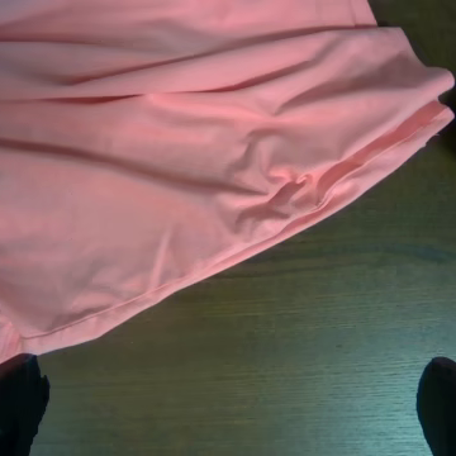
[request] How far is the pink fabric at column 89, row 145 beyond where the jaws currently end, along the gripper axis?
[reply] 8.6 in along the approach axis.
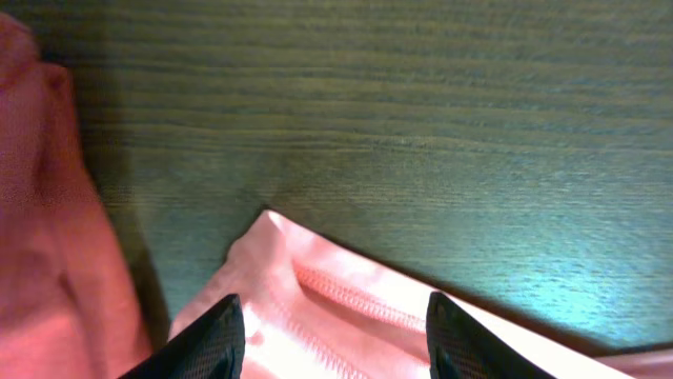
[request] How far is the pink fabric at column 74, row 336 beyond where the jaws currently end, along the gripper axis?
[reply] 0.6 in along the approach axis.
